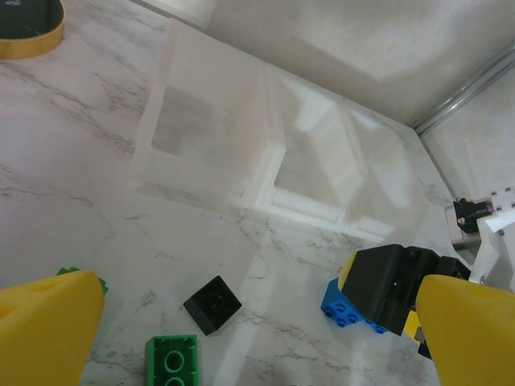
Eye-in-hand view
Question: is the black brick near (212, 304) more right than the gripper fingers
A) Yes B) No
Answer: B

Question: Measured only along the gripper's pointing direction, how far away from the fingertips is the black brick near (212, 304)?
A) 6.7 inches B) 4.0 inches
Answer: B

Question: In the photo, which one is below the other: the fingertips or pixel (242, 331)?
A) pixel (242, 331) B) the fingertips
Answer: A

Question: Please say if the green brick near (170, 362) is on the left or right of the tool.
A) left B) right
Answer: A

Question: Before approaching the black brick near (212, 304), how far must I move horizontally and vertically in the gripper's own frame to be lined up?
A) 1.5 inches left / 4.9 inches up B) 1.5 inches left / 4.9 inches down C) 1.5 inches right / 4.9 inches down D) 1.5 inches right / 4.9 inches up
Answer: B

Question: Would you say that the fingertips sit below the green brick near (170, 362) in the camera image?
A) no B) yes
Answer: A

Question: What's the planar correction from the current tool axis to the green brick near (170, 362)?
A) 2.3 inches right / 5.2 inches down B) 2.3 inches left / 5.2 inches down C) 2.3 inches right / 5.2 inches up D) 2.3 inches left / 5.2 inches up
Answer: B

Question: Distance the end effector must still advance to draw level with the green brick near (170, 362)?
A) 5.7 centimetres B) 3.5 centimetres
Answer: A

